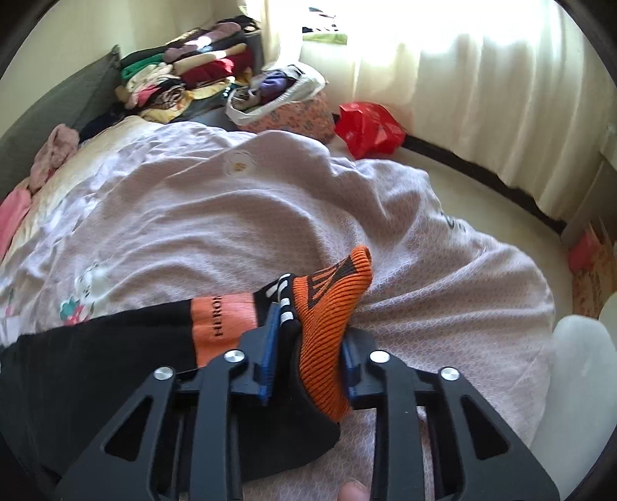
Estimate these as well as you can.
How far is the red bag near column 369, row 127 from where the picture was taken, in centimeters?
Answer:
Maybe 101.3 centimeters.
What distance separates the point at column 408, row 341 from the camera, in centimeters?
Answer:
Looks like 10.5 centimeters.
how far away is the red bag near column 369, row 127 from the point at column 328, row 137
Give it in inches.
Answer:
About 11.8 inches.
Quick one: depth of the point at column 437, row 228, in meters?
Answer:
About 0.125 meters.
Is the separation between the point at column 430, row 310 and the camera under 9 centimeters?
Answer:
No.
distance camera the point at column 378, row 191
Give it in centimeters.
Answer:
The camera is 15.2 centimeters from the point at column 378, row 191.
